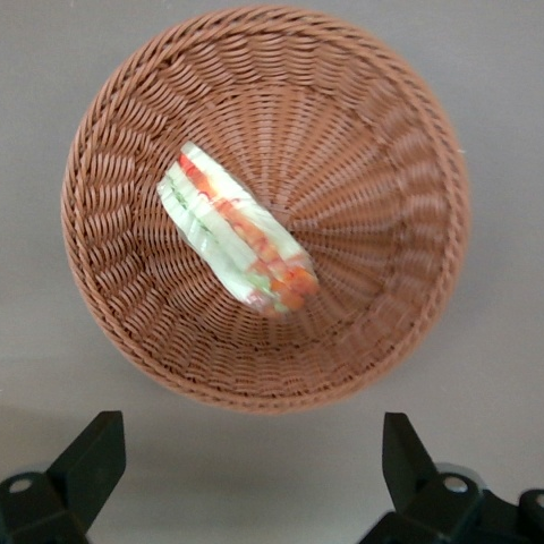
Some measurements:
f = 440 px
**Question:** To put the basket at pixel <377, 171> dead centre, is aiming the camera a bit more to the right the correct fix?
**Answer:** yes

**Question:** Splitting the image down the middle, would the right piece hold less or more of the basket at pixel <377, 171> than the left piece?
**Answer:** more

